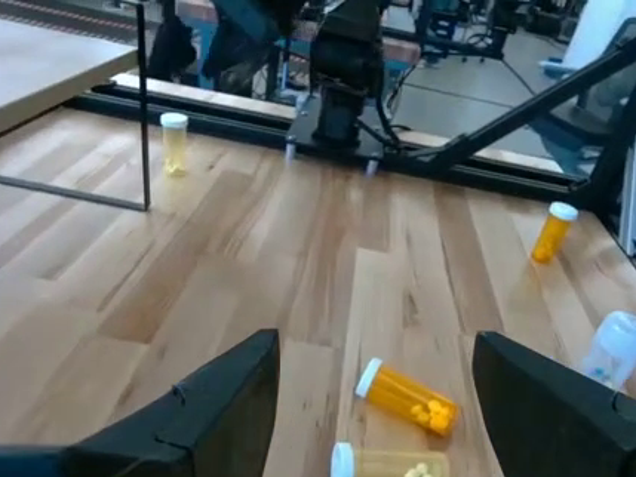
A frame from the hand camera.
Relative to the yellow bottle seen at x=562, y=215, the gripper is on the left.
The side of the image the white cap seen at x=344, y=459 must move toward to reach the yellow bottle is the right.
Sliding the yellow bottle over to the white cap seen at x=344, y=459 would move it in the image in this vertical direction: down.
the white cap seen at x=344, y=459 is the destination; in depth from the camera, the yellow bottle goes closer
